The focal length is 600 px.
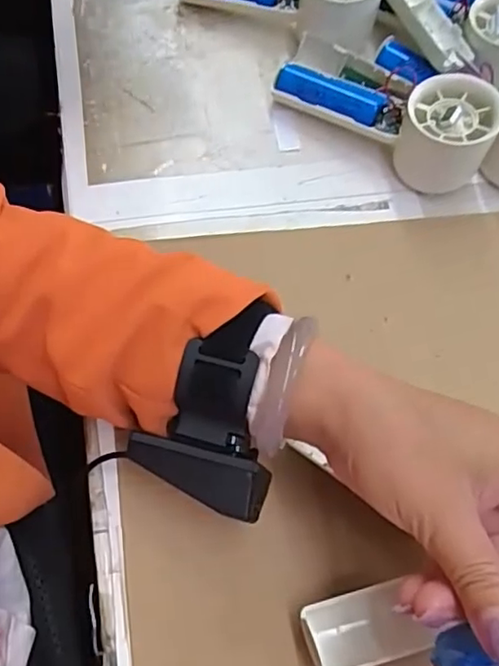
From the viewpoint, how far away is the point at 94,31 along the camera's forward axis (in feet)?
1.504

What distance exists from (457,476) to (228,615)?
0.163 meters

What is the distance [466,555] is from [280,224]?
249 millimetres

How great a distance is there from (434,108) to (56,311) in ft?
0.912

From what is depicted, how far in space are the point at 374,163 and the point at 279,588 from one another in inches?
11.49

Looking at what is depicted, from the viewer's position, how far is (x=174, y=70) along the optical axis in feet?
1.476

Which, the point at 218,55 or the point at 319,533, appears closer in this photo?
the point at 319,533

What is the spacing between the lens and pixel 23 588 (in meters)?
0.328

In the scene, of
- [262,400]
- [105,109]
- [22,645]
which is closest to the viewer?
[262,400]

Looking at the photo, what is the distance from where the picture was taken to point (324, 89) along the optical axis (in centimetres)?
42.7

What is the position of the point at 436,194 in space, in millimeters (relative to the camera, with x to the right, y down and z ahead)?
(125, -95, 439)

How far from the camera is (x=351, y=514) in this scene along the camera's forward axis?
338mm

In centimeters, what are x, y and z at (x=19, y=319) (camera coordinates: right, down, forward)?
(-11.8, -0.7, 29.5)

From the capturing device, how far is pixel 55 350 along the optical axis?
29.0 centimetres

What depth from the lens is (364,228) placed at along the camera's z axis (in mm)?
421

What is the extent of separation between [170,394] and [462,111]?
270 mm

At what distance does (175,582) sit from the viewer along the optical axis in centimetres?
33.1

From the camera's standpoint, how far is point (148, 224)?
400 millimetres

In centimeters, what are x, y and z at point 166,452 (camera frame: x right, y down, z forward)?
(-4.3, 6.0, 29.8)

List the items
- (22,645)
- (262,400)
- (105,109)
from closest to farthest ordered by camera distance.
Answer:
(262,400), (22,645), (105,109)

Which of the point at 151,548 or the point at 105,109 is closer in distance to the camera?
the point at 151,548

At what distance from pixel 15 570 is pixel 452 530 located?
9.11 inches

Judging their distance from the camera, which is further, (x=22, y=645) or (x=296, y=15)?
(x=296, y=15)
